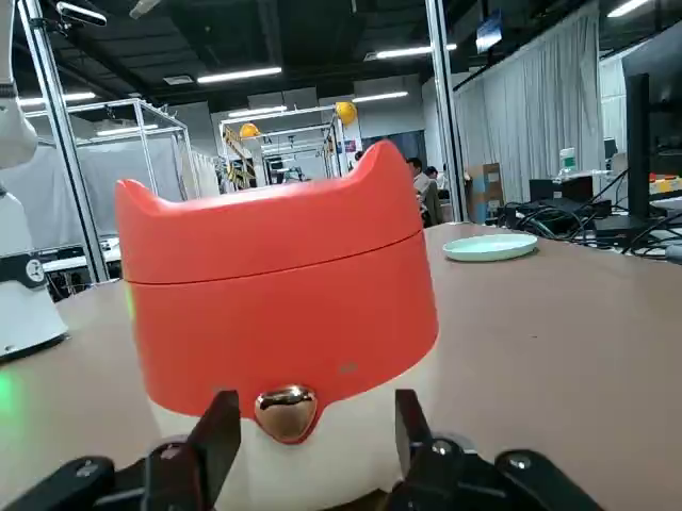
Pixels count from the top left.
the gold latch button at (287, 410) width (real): 3 centimeters.
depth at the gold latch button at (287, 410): 18 centimeters.
